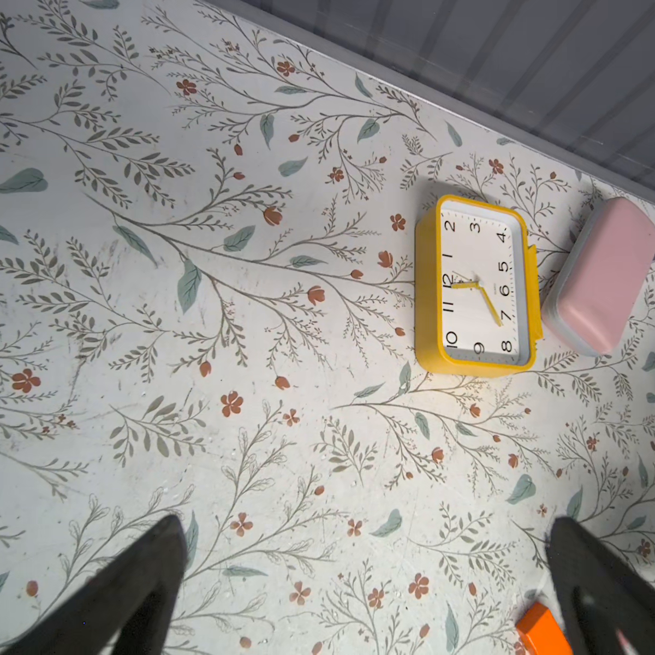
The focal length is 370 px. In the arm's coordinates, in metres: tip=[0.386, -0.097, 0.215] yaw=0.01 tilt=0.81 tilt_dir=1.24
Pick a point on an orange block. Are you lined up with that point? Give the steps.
Orange block: pixel (531, 621)
Where the gripper would land if lowered vertically: (283, 474)
Offset right in the picture ~ 0.203 m
Offset up in the picture ~ -0.110 m
Picture right, in the arm's axes = (cos(yaw), sin(yaw)) = (cos(0.01), sin(0.01)) = (1.000, 0.010)
Picture up, in the arm's axes = (-sin(yaw), cos(yaw)) = (-0.010, 1.000)
Move = offset right * picture right + offset up * picture up = 0.203 * (1.000, 0.010) + (-0.110) * (-0.010, 1.000) = (0.204, -0.108) m
New position = tip + move = (0.386, -0.097) + (0.204, -0.108) = (0.590, -0.205) m
Distance to move = sqrt(0.204**2 + (-0.108)**2) = 0.231 m
Lined up (within 0.02 m)? 0.231 >= 0.02, so no
